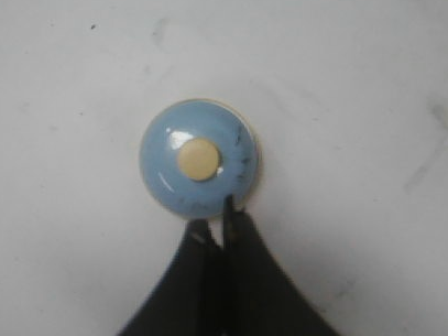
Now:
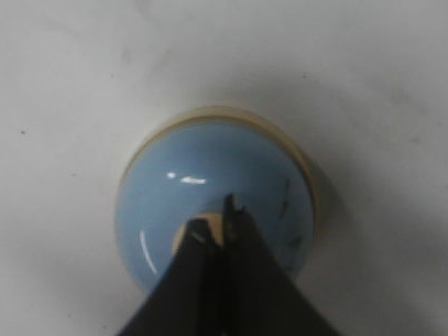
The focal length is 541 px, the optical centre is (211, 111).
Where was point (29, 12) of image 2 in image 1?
[91, 44]
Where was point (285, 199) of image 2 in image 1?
[239, 135]
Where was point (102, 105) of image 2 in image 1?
[132, 97]
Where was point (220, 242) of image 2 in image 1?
on the gripper
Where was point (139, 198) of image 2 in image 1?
[157, 135]
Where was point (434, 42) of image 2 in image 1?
[322, 63]
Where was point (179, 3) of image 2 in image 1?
[179, 40]
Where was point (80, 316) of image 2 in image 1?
[111, 233]
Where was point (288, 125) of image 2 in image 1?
[242, 110]
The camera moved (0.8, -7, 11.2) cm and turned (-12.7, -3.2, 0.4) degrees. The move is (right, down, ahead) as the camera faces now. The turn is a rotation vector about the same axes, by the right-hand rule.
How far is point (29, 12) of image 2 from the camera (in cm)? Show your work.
In image 1: (91, 44)
Lens distortion: small
Without the rotation = (91, 44) rotated by (12.7, 3.2, -0.4) degrees = (116, -81)
Parallax in y = -81 − 12 = -93 px
Pixels from centre = -81 − 111 = -192 px
Depth = (focal length × move down − pixels from centre × move ahead) ÷ parallax = (541 × (-7) − (-192) × 11.2) ÷ (-93) = (-3787 − (-2150.4)) ÷ (-93) = -1636.6 ÷ (-93) = 17.6 cm
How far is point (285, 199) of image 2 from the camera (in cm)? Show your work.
In image 1: (239, 135)
Lens distortion: small
Without the rotation = (239, 135) rotated by (12.7, 3.2, -0.4) degrees = (270, 14)
Parallax in y = 14 − 199 = -185 px
Pixels from centre = 14 − 111 = -97 px
Depth = (focal length × move down − pixels from centre × move ahead) ÷ parallax = (541 × (-7) − (-97) × 11.2) ÷ (-185) = (-3787 − (-1086.4)) ÷ (-185) = -2700.6 ÷ (-185) = 14.6 cm
